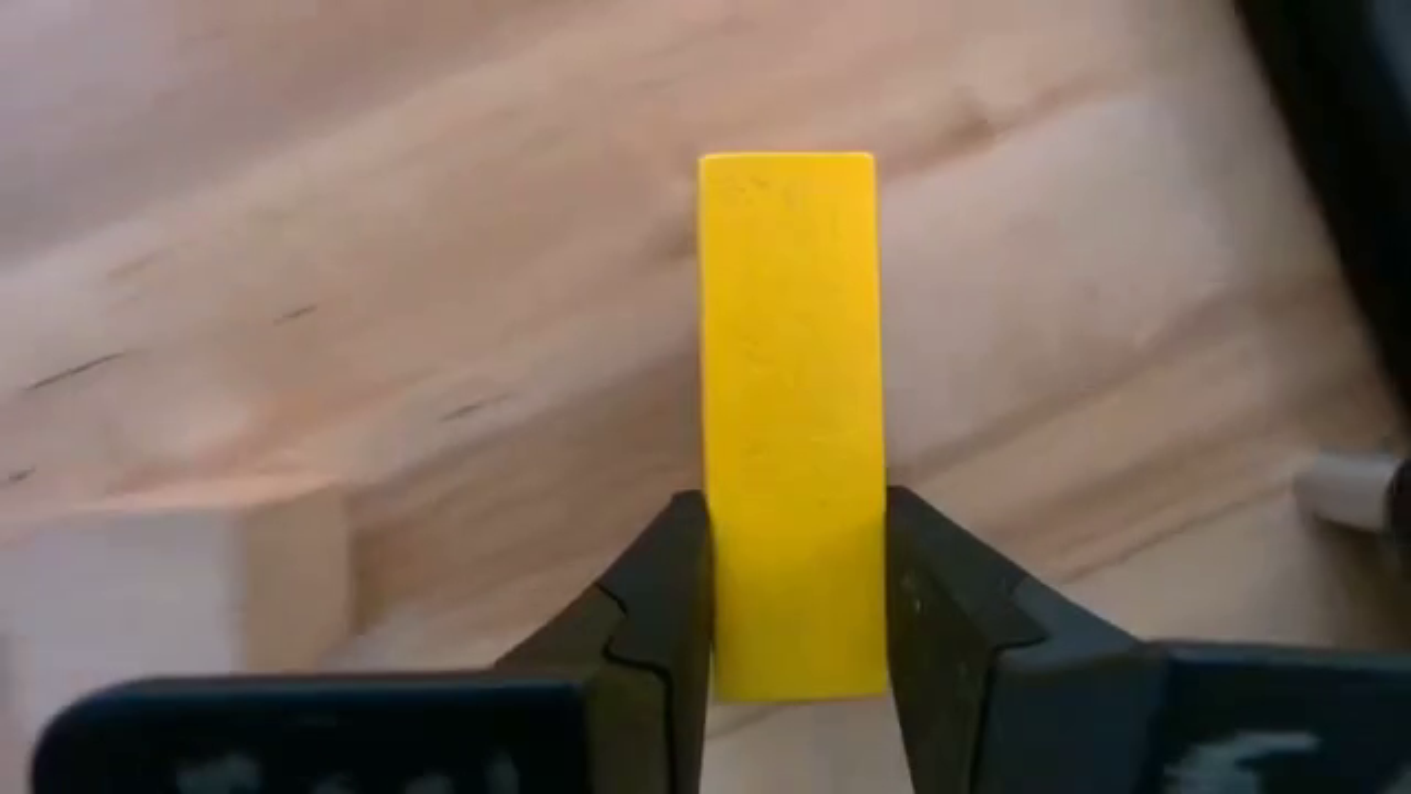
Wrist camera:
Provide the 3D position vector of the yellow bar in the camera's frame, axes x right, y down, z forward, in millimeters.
(9, -8, 96)
